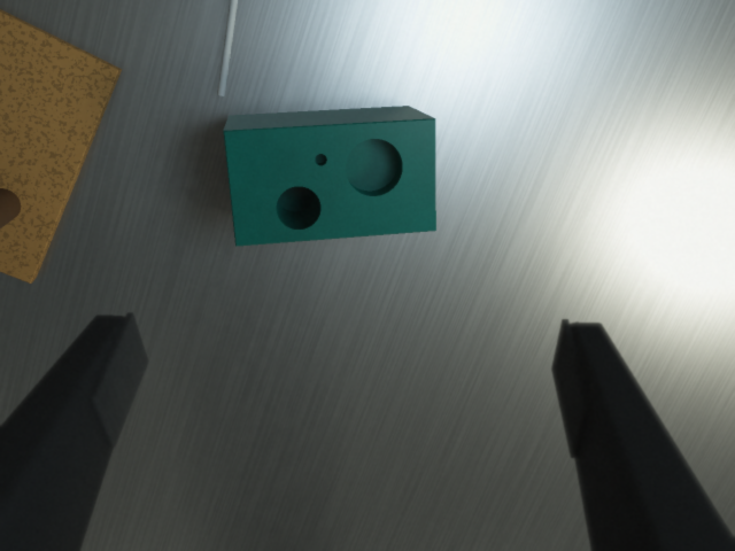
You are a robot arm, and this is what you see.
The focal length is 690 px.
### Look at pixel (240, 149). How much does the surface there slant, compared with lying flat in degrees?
0 deg

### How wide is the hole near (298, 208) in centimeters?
2 centimeters

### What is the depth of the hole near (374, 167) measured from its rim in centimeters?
1 centimeter

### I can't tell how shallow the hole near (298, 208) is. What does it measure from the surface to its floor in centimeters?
3 centimeters

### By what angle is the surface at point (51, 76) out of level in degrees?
0 deg

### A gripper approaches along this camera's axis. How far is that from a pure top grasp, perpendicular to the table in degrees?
21 deg

